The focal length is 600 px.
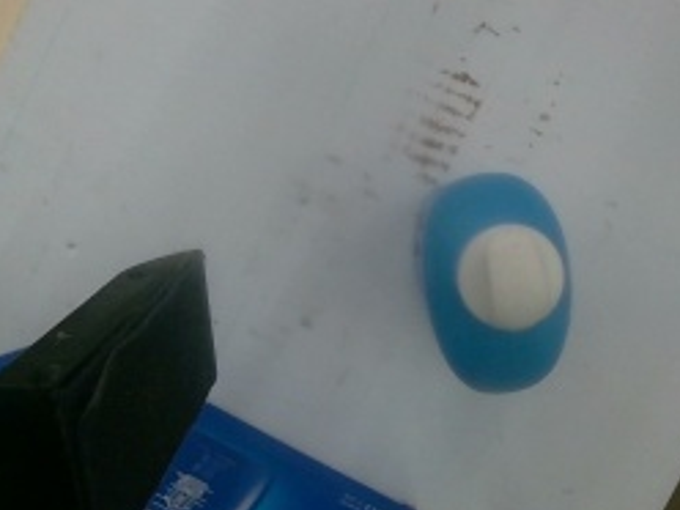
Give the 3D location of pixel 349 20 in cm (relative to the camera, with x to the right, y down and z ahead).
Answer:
(0.7, -14.5, 36.5)

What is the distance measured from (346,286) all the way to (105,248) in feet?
0.504

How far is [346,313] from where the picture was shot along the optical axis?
37.6 cm

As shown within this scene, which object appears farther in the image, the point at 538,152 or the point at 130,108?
the point at 130,108

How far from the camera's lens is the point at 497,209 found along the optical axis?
191mm

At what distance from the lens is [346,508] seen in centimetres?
34.0

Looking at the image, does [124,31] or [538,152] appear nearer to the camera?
[538,152]

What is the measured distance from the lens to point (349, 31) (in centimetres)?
36.6

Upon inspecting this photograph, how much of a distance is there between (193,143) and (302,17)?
0.340 ft

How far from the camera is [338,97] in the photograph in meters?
0.369

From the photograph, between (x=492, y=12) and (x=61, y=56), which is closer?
(x=492, y=12)

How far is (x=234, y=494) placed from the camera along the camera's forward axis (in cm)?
30.2

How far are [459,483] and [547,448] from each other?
0.060 m

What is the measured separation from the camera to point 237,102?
37.6 centimetres

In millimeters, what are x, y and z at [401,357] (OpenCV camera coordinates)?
(40, 64, 374)

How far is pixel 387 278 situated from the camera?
372mm

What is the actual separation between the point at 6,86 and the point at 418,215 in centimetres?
27.0

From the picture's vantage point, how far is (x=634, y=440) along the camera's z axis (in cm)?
36.2

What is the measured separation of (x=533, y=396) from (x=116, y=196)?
29.0 centimetres

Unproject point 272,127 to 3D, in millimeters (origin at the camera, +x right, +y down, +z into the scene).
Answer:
(-41, -79, 374)
